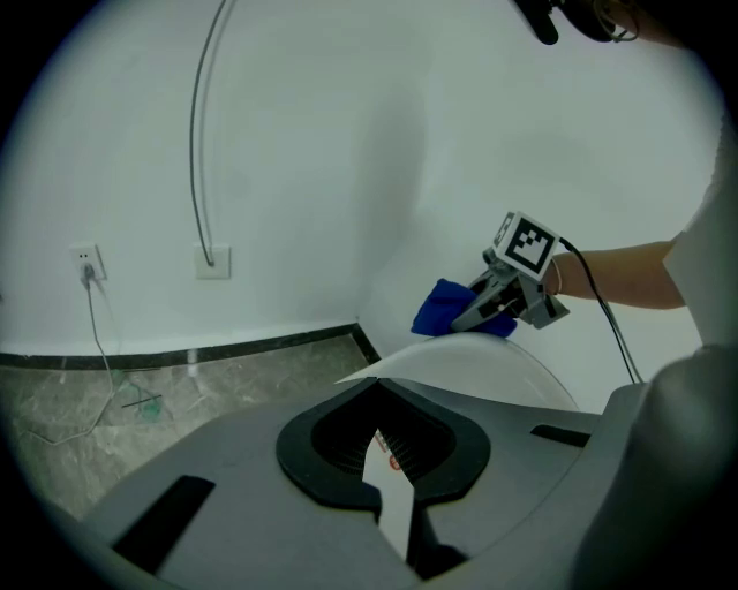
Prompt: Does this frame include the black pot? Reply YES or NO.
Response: NO

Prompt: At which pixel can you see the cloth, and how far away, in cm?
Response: (x=444, y=309), 26.3 cm

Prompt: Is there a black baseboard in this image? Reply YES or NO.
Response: YES

